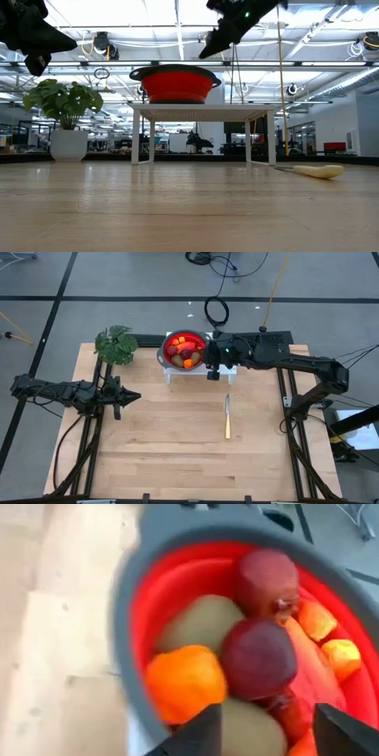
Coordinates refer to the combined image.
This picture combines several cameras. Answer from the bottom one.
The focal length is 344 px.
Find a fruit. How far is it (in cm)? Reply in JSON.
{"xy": [259, 656], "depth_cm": 18.2}
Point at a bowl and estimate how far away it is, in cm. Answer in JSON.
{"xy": [156, 529], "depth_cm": 18.3}
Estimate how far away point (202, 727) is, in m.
0.085
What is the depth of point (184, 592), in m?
0.225
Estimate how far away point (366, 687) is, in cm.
24.8
